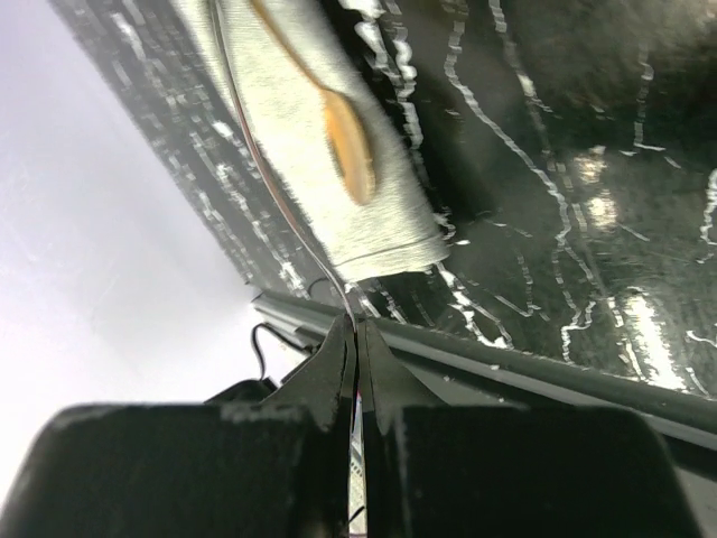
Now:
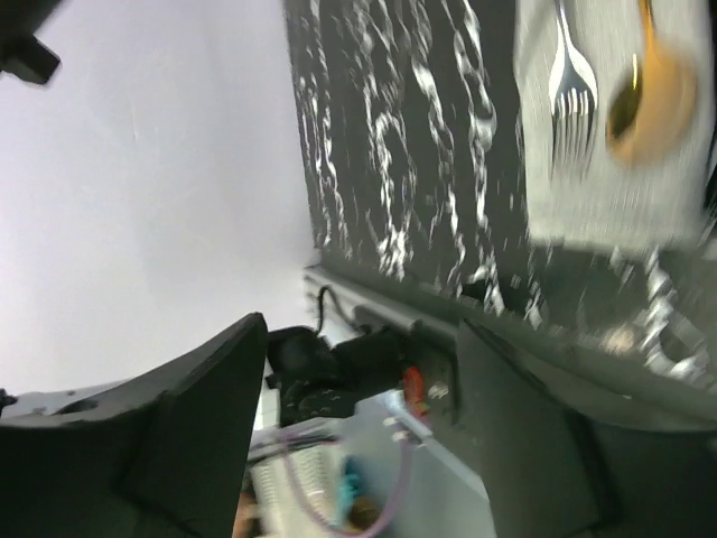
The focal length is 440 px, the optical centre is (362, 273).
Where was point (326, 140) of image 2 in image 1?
[200, 192]
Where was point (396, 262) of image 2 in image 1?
[297, 288]
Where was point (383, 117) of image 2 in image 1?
[222, 167]
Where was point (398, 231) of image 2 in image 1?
[284, 263]
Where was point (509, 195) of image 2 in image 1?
hidden
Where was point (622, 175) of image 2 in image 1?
[360, 215]
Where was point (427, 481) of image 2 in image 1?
hidden
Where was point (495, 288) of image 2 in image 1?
[365, 299]
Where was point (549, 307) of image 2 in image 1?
[403, 310]
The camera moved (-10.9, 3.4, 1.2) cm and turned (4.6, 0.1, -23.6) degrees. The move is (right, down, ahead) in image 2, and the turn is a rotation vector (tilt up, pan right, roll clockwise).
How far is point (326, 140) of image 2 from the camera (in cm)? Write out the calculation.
Match in image 1: (200, 192)
Lens distortion: small
Corrected for the turn = (200, 192) rotated by (-4.6, -0.1, 23.6) degrees = (240, 170)
Parallax in x = 240 - 326 = -86 px
Pixels from centre = 240 - 362 = -122 px
Depth = (focal length * move right - pixels from centre * move ahead) / parallax = (440 * (-10.9) - (-122) * 1.2) / (-86) = (-4796 - (-146.4)) / (-86) = -4649.6 / (-86) = 54.1 cm
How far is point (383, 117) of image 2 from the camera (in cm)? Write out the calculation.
Match in image 1: (222, 167)
Lens distortion: small
Corrected for the turn = (222, 167) rotated by (-4.6, -0.1, 23.6) degrees = (270, 157)
Parallax in x = 270 - 383 = -113 px
Pixels from centre = 270 - 362 = -92 px
Depth = (focal length * move right - pixels from centre * move ahead) / parallax = (440 * (-10.9) - (-92) * 1.2) / (-113) = (-4796 - (-110.4)) / (-113) = -4685.6 / (-113) = 41.5 cm
